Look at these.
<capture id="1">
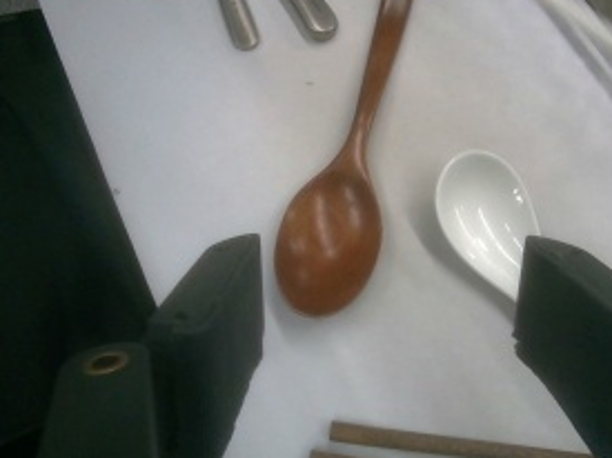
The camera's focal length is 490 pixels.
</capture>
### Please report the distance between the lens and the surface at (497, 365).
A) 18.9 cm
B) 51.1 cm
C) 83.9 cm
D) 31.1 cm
A

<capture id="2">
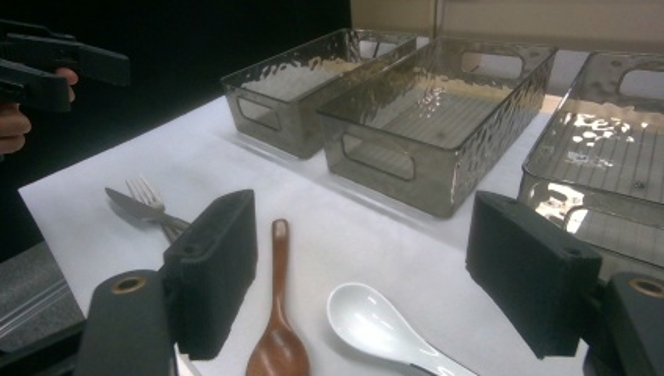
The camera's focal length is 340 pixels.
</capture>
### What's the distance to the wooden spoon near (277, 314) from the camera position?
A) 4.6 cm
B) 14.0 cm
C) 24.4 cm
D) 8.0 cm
C

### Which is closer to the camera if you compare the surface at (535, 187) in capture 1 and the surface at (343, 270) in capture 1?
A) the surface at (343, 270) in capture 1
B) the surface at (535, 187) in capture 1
A

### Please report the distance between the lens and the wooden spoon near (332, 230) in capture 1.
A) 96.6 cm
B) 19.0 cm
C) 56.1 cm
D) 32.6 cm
B

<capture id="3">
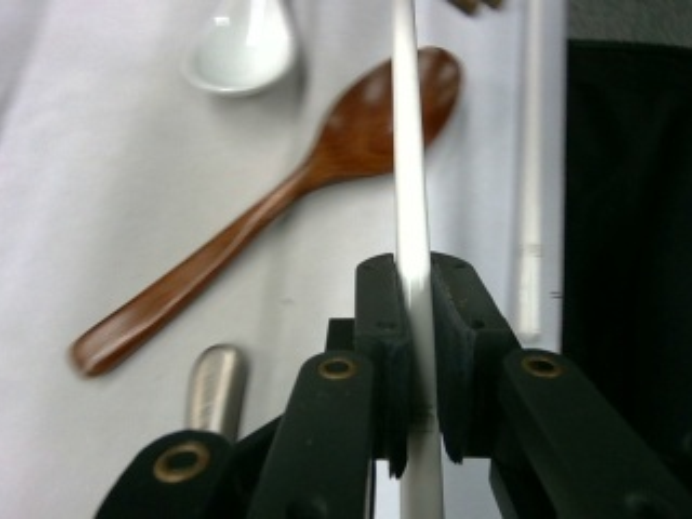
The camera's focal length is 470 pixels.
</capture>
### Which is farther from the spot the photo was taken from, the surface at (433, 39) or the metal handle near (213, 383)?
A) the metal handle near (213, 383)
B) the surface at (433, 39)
B

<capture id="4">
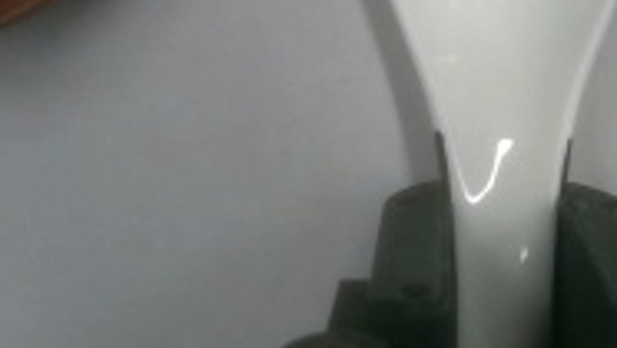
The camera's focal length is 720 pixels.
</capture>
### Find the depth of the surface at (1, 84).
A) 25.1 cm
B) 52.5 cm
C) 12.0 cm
C

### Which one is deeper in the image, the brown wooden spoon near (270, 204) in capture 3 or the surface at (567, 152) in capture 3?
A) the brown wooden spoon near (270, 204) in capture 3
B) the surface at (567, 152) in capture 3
B

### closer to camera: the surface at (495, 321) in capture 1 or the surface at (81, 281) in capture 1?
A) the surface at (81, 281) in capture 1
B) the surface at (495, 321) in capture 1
B

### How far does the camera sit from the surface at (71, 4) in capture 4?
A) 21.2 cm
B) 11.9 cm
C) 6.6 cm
B

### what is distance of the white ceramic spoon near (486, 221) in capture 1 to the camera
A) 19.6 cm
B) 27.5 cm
A

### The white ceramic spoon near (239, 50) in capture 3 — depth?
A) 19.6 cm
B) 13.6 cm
A

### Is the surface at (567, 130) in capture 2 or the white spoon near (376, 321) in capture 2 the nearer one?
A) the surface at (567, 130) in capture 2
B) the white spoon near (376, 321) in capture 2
B

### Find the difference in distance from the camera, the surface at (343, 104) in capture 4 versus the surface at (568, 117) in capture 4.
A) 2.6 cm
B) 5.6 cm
A

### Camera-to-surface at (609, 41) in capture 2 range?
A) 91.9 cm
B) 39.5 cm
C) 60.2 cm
C

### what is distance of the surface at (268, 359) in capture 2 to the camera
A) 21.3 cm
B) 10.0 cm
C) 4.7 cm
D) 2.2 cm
A

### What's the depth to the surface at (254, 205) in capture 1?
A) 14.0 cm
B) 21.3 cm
B

